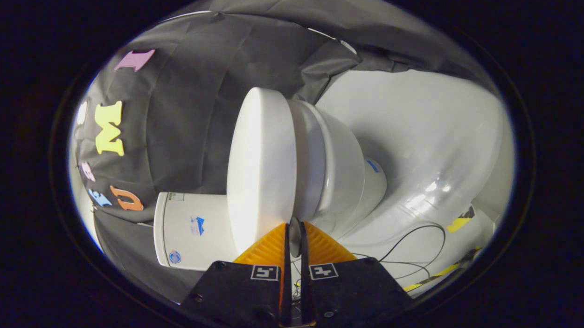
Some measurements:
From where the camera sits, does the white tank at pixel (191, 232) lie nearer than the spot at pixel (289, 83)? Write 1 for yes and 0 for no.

1

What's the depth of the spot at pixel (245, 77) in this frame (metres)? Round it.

Maybe 0.71 metres.

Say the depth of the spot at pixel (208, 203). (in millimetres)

Close to 504 millimetres.

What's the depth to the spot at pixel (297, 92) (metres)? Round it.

I'd say 0.89 metres.

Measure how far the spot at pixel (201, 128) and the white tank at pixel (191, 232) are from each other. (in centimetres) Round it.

Around 71 centimetres.

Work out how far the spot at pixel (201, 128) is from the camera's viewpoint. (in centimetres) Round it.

Close to 79 centimetres.

